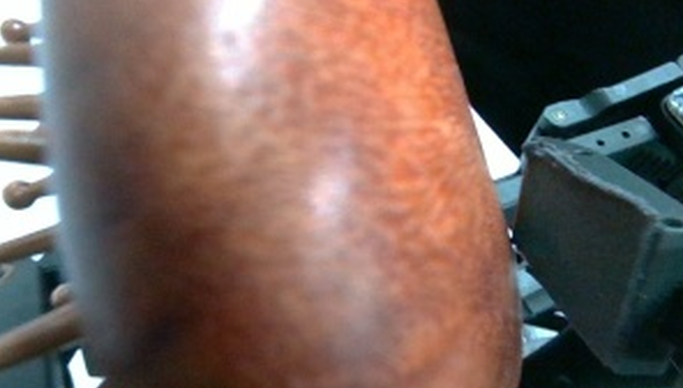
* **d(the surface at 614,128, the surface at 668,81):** 2.9 cm
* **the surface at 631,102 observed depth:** 18.8 cm
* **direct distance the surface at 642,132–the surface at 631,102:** 1.3 cm
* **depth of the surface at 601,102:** 18.8 cm
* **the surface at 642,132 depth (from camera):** 18.2 cm
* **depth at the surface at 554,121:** 18.4 cm
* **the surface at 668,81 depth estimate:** 19.0 cm
